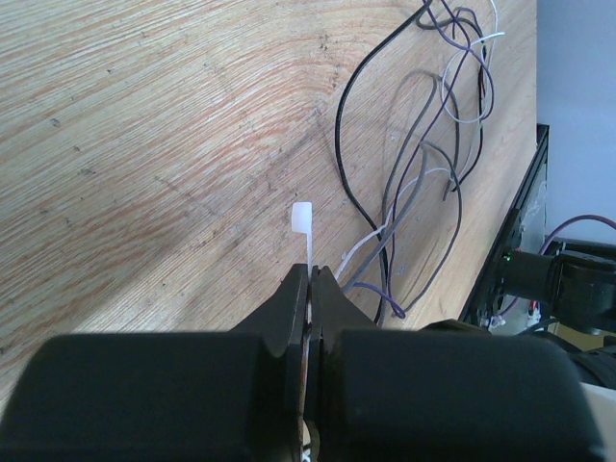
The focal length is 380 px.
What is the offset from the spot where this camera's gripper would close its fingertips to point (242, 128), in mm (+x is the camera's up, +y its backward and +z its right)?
(64, -17, -23)

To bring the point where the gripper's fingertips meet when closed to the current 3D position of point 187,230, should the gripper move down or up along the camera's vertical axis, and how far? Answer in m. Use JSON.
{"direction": "up", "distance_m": 0.019}

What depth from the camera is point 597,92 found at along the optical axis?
591 mm

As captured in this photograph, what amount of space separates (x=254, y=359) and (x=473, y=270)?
476 millimetres

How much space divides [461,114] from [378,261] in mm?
182

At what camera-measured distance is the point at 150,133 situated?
136mm

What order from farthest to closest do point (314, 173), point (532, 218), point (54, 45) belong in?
point (532, 218)
point (314, 173)
point (54, 45)

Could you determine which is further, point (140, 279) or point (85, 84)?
point (140, 279)

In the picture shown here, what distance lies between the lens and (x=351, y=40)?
0.707 ft

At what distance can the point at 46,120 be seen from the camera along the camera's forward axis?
4.40 inches

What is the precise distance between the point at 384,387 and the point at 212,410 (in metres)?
0.014

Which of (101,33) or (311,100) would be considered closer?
(101,33)

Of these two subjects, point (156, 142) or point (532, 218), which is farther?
point (532, 218)

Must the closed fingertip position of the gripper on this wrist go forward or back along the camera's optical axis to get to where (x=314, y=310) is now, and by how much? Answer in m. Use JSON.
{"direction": "back", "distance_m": 0.054}

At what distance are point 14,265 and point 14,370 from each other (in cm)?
3.3

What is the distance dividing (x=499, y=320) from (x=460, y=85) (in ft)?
1.162

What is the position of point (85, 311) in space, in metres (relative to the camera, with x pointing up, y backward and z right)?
(-0.027, -0.129, -0.077)

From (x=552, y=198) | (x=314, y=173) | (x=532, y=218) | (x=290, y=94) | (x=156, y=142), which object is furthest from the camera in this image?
(x=552, y=198)

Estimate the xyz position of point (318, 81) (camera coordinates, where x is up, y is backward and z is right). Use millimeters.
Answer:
(80, -199, 5)

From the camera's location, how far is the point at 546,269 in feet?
1.570

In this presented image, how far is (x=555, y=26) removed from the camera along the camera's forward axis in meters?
0.557

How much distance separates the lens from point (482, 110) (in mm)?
393

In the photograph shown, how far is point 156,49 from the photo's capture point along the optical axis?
0.436 ft

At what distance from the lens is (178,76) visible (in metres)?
0.141

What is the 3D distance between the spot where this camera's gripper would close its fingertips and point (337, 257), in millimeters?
91

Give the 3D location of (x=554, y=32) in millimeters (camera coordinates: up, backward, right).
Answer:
(301, -562, 372)

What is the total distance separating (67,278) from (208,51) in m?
0.099
